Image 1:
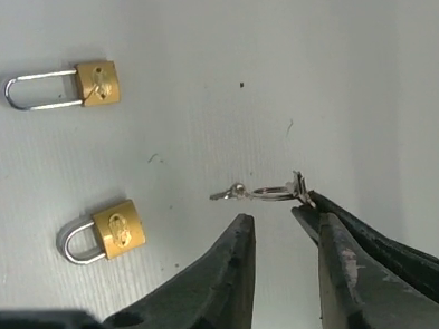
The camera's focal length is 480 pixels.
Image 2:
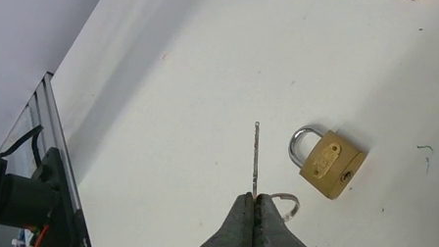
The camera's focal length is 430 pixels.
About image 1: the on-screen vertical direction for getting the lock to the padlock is up
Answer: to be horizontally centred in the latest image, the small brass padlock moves left.
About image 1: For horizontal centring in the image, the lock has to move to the right.
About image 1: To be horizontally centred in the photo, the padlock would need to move right.
